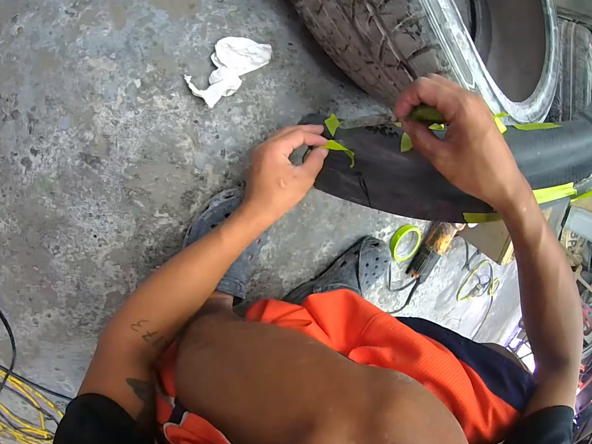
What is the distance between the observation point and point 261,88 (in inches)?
14.67

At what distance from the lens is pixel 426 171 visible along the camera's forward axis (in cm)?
29.1

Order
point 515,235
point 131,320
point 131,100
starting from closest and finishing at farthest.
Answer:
point 515,235, point 131,320, point 131,100

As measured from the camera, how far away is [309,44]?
0.371 meters

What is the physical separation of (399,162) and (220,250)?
231 millimetres

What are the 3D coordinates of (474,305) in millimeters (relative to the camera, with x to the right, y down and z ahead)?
(906, 380, 1190)

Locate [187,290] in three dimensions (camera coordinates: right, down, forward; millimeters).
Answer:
(-119, 73, 293)

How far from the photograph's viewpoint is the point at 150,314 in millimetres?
261

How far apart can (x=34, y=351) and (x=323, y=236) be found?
0.623 meters

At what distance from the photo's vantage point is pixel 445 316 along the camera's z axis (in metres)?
1.039

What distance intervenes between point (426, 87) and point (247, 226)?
0.766 feet

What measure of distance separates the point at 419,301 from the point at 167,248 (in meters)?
0.765

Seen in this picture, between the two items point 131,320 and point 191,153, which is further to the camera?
point 191,153

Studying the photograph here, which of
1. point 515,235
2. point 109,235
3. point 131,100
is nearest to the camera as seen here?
point 515,235

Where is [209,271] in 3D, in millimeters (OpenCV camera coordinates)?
(-97, 55, 310)

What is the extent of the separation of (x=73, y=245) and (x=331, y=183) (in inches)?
15.67

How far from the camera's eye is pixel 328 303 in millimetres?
368

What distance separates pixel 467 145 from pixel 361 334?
0.799 ft

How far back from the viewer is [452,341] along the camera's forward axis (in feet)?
0.936

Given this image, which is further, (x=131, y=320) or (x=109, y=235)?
(x=109, y=235)

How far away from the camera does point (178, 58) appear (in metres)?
0.303

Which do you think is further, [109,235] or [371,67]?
[109,235]

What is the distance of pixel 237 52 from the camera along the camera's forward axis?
1.067 feet
